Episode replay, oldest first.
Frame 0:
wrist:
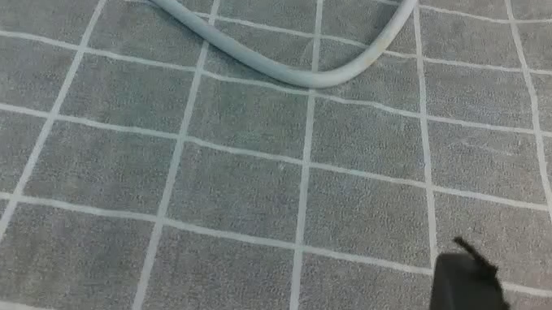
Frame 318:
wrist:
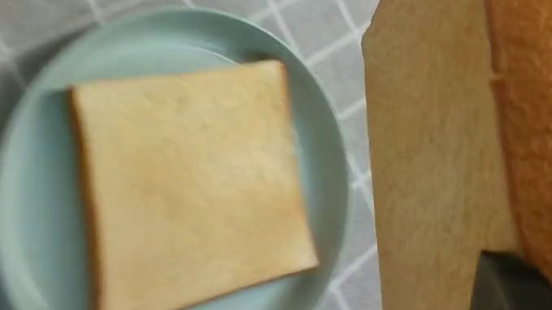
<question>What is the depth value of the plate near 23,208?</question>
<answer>The plate near 23,208 sits about 31.4 cm away.</answer>
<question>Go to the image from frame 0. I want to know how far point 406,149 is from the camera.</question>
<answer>Its depth is about 27.8 cm.</answer>
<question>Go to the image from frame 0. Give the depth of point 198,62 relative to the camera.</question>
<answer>28.4 cm from the camera.</answer>
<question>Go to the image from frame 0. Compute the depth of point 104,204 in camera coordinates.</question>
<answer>Looks like 23.0 cm.</answer>
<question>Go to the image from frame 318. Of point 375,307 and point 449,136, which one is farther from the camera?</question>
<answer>Probably point 375,307.</answer>
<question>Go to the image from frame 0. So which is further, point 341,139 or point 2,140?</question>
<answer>Point 341,139 sits farther back.</answer>
